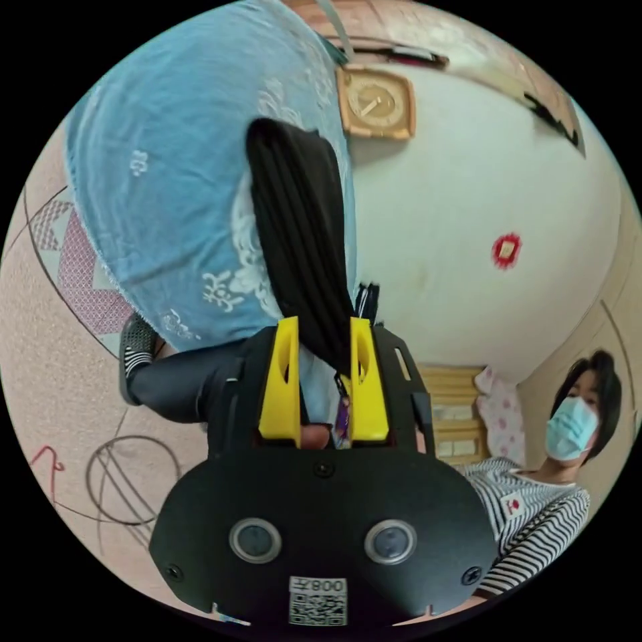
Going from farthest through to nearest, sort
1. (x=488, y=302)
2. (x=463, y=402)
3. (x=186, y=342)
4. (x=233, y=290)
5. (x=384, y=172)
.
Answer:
(x=463, y=402) → (x=488, y=302) → (x=384, y=172) → (x=186, y=342) → (x=233, y=290)

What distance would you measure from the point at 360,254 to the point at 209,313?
4.460 ft

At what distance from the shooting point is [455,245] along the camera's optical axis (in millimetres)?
1112

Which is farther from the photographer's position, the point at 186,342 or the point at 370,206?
the point at 370,206

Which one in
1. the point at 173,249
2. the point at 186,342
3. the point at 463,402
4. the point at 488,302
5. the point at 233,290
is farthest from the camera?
the point at 463,402

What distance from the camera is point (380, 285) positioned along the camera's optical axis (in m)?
1.58

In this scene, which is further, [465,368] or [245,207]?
[465,368]

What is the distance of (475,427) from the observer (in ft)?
5.46

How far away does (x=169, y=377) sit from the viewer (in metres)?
0.28

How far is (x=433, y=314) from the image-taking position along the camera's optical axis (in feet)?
5.45

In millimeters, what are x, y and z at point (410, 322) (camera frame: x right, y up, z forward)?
(904, 58, 1815)

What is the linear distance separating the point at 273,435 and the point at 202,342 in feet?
1.16

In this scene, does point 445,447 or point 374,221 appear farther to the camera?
point 445,447

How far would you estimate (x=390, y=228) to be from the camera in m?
1.19

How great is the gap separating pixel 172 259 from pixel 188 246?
0.111ft

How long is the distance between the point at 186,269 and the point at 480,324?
224.5 cm

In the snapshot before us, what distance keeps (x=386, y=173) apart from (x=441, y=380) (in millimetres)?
2392

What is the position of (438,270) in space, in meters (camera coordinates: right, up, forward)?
(0.930, 0.461, 1.312)

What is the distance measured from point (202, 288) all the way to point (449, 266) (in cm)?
161.2

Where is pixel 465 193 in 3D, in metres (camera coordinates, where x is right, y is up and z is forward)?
(0.931, 0.878, 0.823)

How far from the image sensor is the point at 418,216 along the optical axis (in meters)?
1.06

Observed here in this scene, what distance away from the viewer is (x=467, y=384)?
6.571 ft

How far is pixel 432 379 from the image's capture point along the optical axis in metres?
2.19
